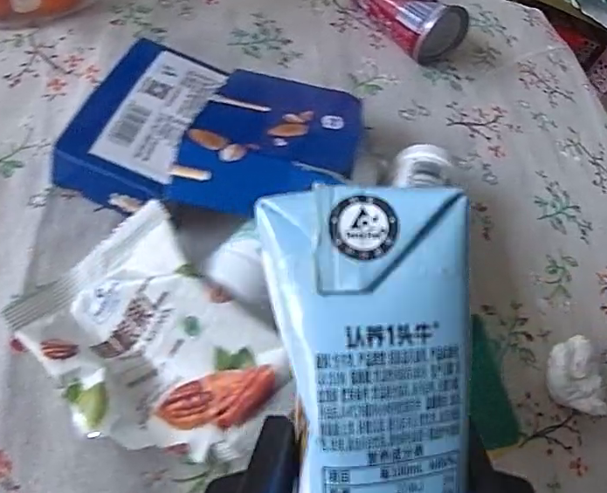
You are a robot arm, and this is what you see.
Operator: The point at column 417, row 483 closer than the point at column 171, row 4?
[a] Yes
[b] No
Robot: [a] Yes
Operator: What distance separates the point at column 97, row 455 from the camera?
[a] 336 millimeters
[b] 169 millimeters
Robot: [b] 169 millimeters
Operator: For the point at column 53, row 188 and the point at column 458, row 262, whose distance to the camera is larger?
[a] the point at column 53, row 188
[b] the point at column 458, row 262
Robot: [a] the point at column 53, row 188
Operator: Depth-wise, which is further back, the point at column 244, row 42 or the point at column 93, row 246?
[a] the point at column 244, row 42
[b] the point at column 93, row 246
Robot: [a] the point at column 244, row 42
Operator: Estimate how far the point at column 458, row 262 lies from the point at column 244, row 42 in the physical scene.
[a] 268 millimeters
[b] 138 millimeters
Robot: [a] 268 millimeters
Operator: Please estimate how far the point at column 93, row 246 lies from the point at column 53, row 188.
[a] 55 millimeters
[b] 24 millimeters
[c] 16 millimeters
[d] 37 millimeters
Robot: [d] 37 millimeters
Operator: How far is it from the point at column 171, row 4 over to the point at column 417, row 483?
[a] 139 millimeters
[b] 91 millimeters
[c] 212 millimeters
[d] 324 millimeters
Robot: [d] 324 millimeters
